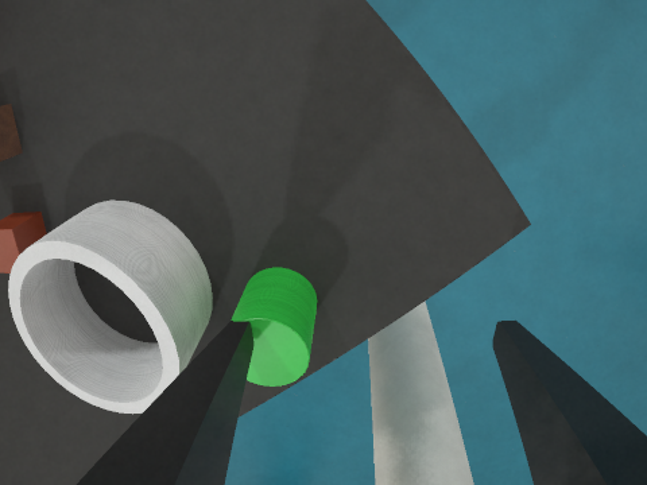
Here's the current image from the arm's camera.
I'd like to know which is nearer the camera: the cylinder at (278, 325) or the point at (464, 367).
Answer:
The cylinder at (278, 325).
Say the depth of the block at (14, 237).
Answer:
160 millimeters.
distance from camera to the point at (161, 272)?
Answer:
152 millimeters.
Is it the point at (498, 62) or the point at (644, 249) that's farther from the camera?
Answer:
The point at (644, 249).
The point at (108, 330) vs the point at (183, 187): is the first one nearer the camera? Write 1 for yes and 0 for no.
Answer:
0
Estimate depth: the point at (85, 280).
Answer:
196 millimeters.
